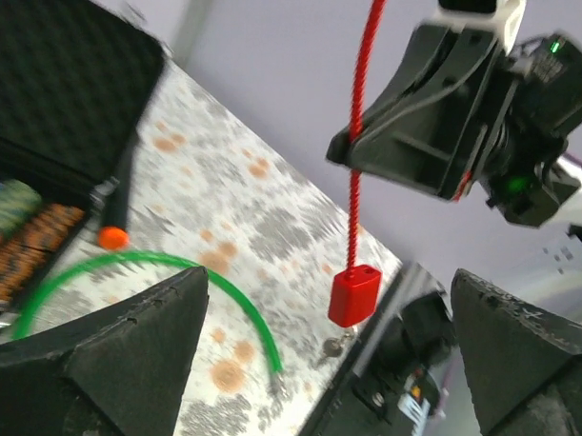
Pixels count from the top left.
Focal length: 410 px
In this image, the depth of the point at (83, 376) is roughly 8.0 centimetres.
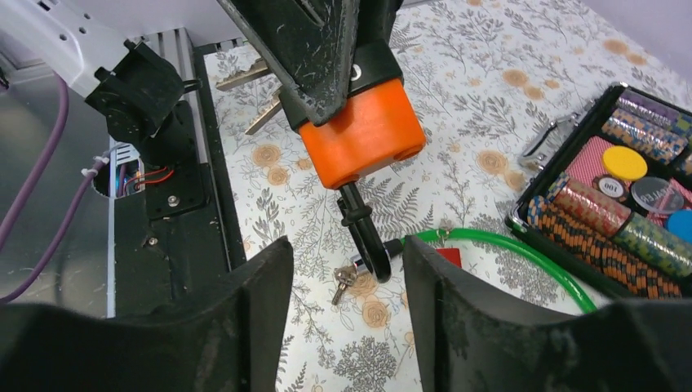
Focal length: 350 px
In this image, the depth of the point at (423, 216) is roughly 42.6 centimetres.
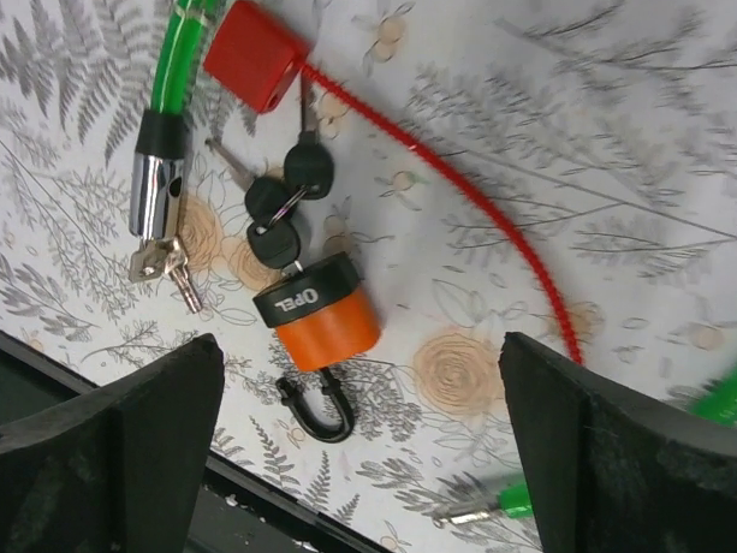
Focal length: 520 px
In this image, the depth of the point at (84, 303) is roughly 28.9 centimetres.
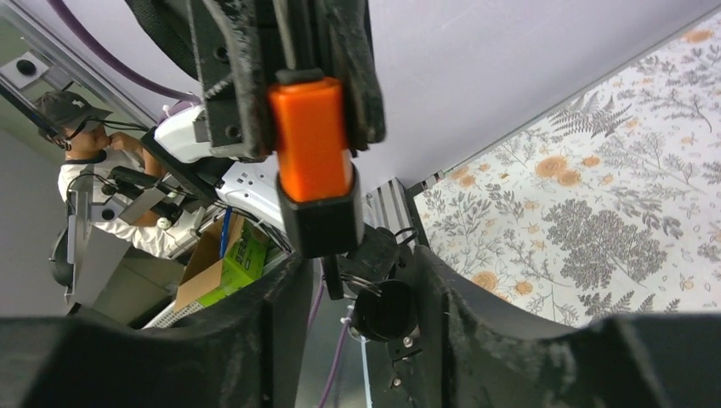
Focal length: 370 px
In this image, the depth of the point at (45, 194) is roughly 194.4 centimetres.
